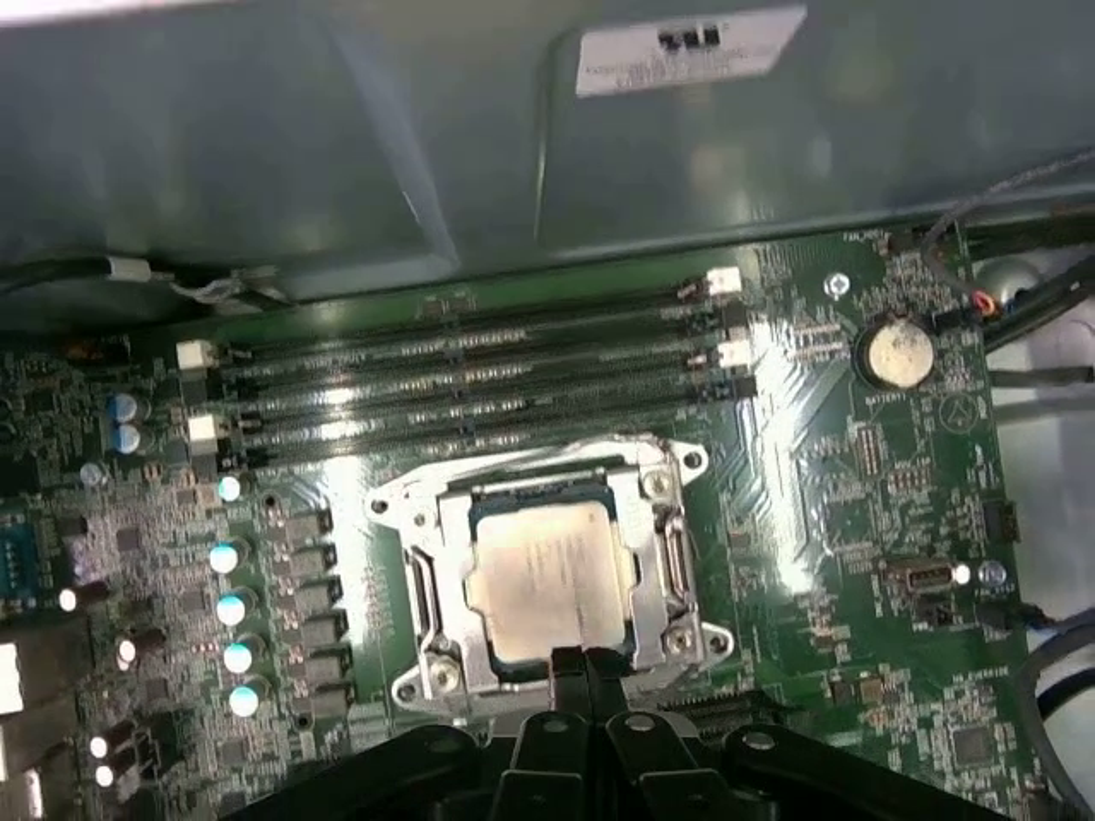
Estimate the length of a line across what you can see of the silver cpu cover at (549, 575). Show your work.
Physical span ≈ 8.2 cm
Endpoints: (410, 594), (690, 557)
Span in pixels = √((690 - 410)² + (594 - 557)²) = 282 px
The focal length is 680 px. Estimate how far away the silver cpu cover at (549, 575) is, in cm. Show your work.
Depth = focal length × physical span / span in pixels = 680 × 8.2 / 282 = 19.8 cm
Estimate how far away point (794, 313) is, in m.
0.206
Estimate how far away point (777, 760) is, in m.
0.099
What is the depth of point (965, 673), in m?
0.207
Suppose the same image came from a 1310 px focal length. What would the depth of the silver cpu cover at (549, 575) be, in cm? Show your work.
Depth = focal length × physical span / span in pixels = 1310 × 8.2 / 282 = 38.1 cm
